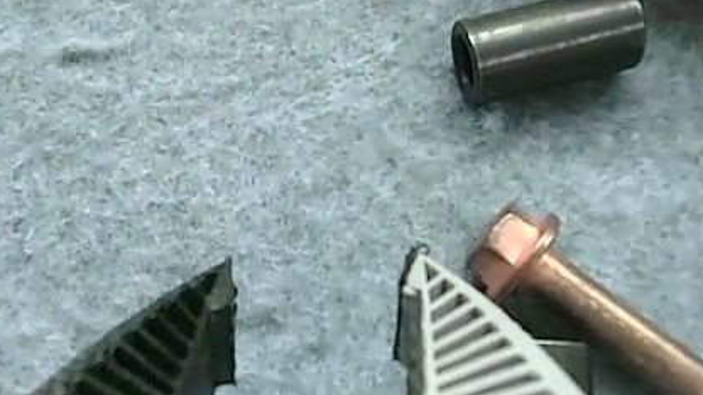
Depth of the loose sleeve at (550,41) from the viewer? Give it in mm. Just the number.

149

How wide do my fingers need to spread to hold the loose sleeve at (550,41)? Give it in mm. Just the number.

17

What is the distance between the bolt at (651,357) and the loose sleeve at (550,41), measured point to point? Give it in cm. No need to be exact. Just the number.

6

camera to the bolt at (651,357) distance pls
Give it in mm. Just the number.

136

